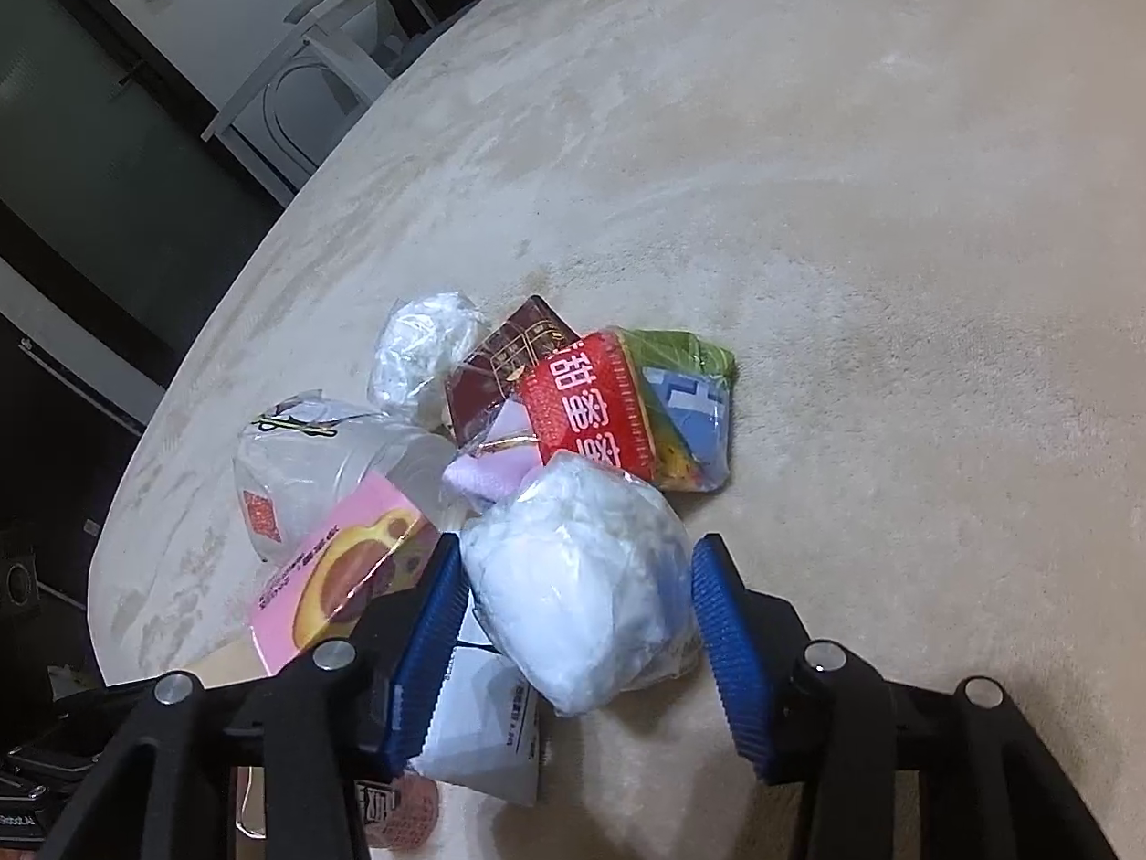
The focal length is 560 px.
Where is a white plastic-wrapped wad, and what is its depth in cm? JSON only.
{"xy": [580, 568], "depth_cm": 10.4}
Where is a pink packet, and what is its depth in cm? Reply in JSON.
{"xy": [372, 547], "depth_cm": 13.5}
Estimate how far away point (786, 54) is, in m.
0.25
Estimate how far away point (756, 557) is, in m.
0.14
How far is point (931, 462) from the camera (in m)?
0.12
